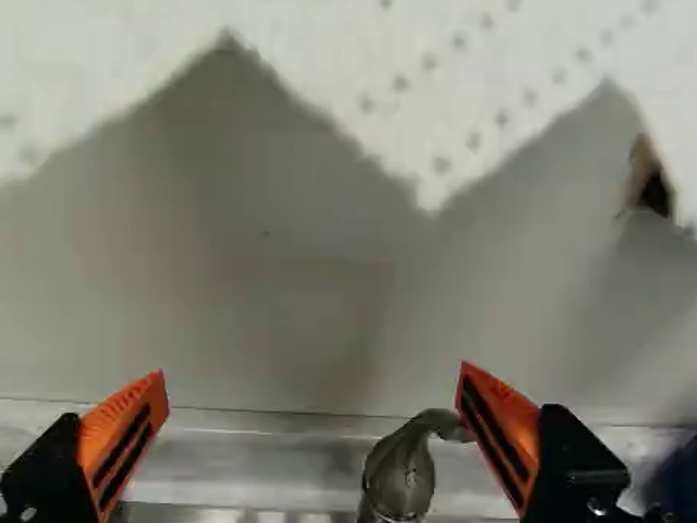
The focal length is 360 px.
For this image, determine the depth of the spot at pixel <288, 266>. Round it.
about 0.28 m

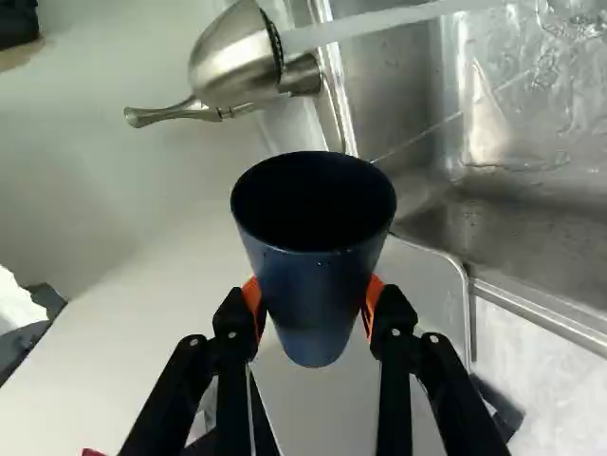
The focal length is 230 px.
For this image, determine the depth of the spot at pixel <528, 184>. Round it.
about 0.35 m

